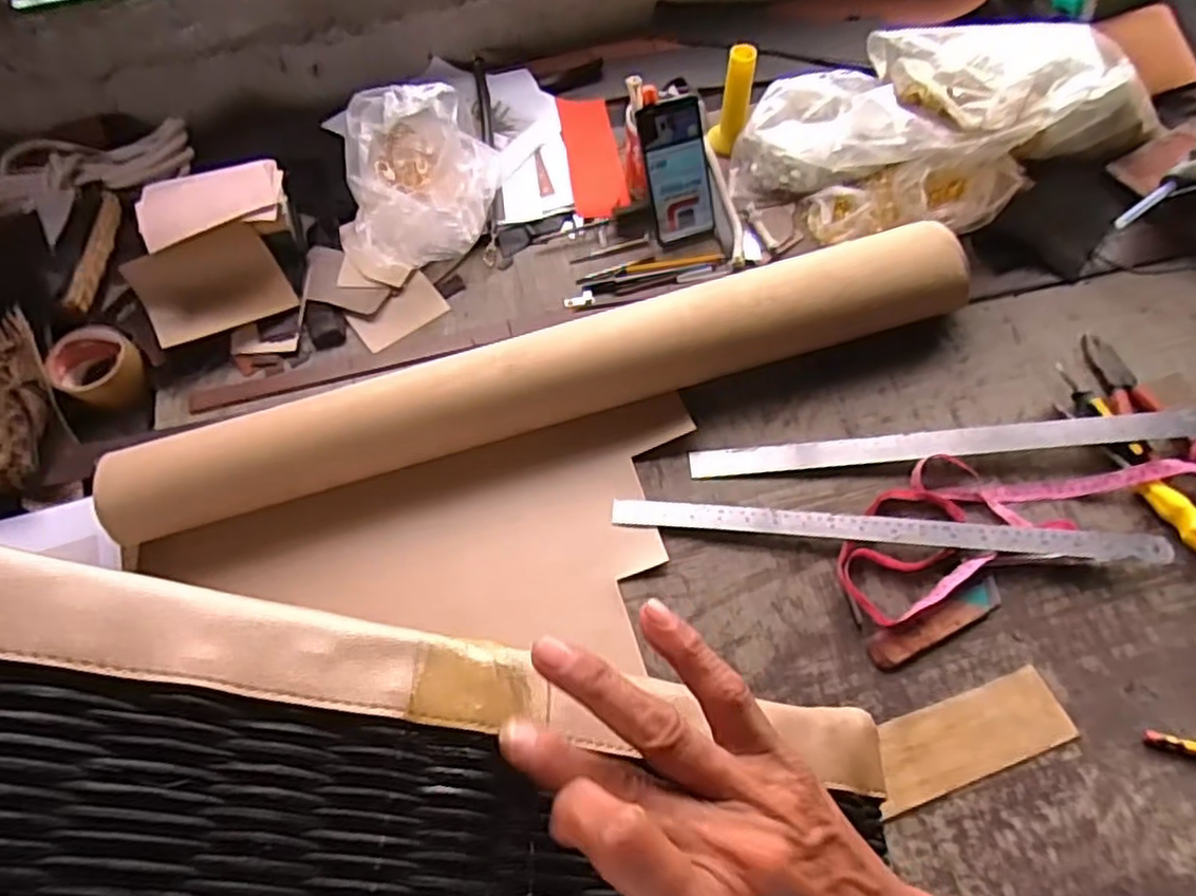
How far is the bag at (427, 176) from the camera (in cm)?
89.9
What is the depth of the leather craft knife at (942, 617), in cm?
64.2
